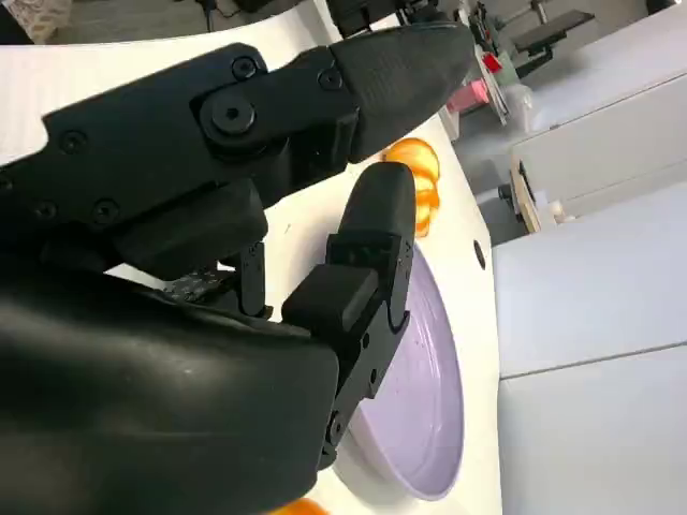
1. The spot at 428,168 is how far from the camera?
In this image, the depth of the spot at 428,168 is roughly 446 millimetres.
